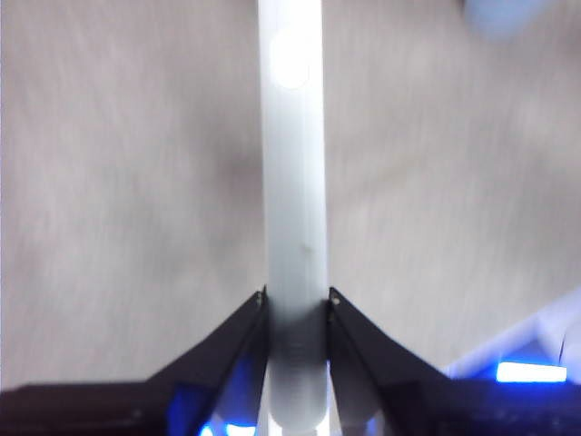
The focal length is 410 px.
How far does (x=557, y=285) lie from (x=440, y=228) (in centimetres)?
9.4

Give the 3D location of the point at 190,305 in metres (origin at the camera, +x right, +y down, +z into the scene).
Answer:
(-0.080, 0.065, 0.307)

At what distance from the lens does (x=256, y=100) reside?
34.7cm

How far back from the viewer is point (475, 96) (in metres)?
0.345

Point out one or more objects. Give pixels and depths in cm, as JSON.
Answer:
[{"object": "cup brush", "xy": [292, 182], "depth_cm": 11.2}]

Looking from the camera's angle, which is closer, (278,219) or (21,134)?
(278,219)

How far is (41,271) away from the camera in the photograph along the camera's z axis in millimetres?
316

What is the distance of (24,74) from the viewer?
0.363 m

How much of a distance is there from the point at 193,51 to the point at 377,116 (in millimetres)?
169

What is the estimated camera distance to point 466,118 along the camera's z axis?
0.340m

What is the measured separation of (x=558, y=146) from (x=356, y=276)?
19.6 cm

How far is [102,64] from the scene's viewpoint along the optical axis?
362 millimetres

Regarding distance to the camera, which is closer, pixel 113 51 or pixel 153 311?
pixel 153 311

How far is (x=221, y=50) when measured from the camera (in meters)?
0.361

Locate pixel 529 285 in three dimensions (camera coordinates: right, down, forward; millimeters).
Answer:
(173, 50, 309)

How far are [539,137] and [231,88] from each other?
10.08 inches

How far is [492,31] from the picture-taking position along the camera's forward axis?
354mm
